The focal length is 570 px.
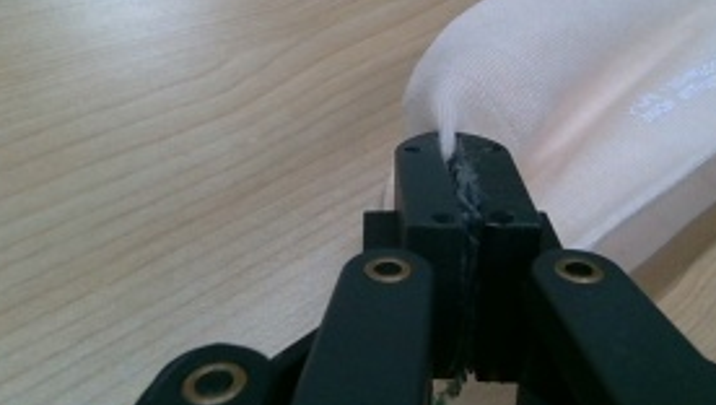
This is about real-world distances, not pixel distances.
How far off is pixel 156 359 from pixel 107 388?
11mm

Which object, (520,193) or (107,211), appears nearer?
(520,193)

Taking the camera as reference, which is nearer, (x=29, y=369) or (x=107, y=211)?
(x=29, y=369)

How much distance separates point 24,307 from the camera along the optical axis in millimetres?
137

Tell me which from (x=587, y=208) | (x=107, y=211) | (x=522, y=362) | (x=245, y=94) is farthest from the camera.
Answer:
(x=245, y=94)

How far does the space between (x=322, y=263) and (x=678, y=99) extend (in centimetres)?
9.8

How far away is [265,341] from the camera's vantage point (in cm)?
13.9

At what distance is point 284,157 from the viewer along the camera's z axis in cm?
17.0

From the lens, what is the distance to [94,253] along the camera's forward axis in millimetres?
146

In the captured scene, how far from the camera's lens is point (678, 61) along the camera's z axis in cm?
14.3

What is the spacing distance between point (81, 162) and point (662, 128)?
0.151m

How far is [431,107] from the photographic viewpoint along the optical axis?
0.376 ft

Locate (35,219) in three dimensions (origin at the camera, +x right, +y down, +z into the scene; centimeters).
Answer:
(-8.3, 0.4, 15.0)

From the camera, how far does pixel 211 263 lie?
0.149 meters

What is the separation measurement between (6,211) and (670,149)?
0.532 feet

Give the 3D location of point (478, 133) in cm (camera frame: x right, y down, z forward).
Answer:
(2.5, -1.4, 11.5)

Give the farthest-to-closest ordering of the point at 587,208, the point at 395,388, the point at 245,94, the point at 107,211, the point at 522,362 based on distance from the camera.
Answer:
1. the point at 245,94
2. the point at 107,211
3. the point at 587,208
4. the point at 522,362
5. the point at 395,388

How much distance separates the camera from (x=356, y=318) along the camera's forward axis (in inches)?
2.60

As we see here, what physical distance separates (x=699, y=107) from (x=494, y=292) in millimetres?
83

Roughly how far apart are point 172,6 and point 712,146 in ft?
0.576

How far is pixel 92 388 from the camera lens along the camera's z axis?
129 millimetres

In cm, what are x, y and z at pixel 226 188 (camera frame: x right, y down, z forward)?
(-3.7, -0.4, 16.2)

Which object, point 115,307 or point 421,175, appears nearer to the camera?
point 421,175
